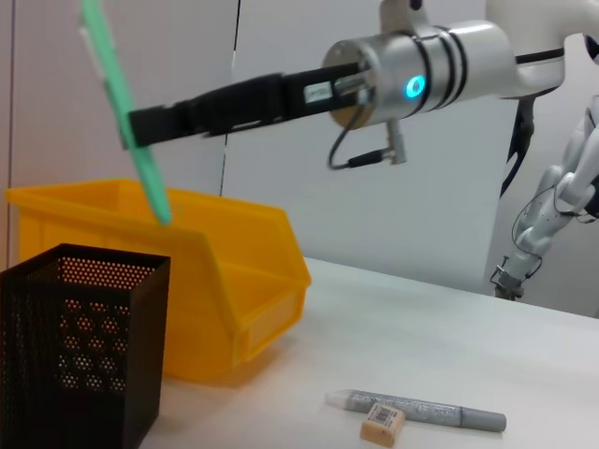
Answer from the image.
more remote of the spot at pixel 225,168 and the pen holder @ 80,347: spot at pixel 225,168
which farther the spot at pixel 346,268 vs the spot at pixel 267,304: spot at pixel 346,268
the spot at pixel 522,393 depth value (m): 0.49
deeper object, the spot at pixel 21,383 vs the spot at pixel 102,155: spot at pixel 102,155
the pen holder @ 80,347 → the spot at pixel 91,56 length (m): 0.35
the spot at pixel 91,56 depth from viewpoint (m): 0.56
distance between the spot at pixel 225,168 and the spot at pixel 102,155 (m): 0.28
